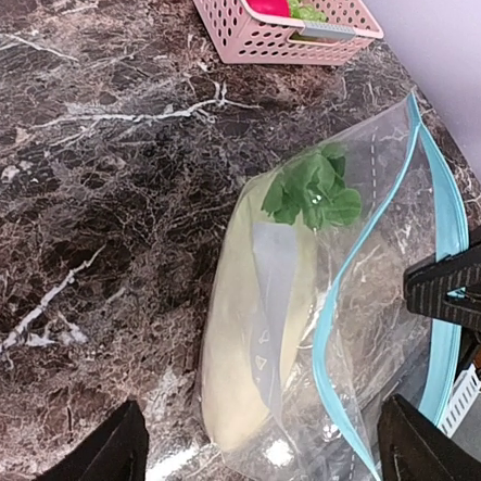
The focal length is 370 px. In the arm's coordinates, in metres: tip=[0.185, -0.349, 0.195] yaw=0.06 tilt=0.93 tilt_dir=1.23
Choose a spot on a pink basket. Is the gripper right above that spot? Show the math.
Pink basket: at (247, 36)
Going straight down, the gripper lands at: (147, 389)
Error right in the image ≈ 0.053 m
Error up in the image ≈ 0.320 m
Image right, in the arm's axes = (cos(yaw), sin(yaw)) = (cos(0.06), sin(0.06)) = (0.998, 0.060)
Image up, in the arm's axes = (-sin(yaw), cos(yaw)) = (-0.060, 0.998)
Move = error right * image right + error up * image up = 0.053 * (0.998, 0.060) + 0.320 * (-0.060, 0.998) = (0.034, 0.323) m
New position = tip + move = (0.185, -0.349) + (0.034, 0.323) = (0.219, -0.026) m
Length of the move = sqrt(0.034^2 + 0.323^2) = 0.325 m
Lined up (within 0.02 m)? 0.325 >= 0.02, so no
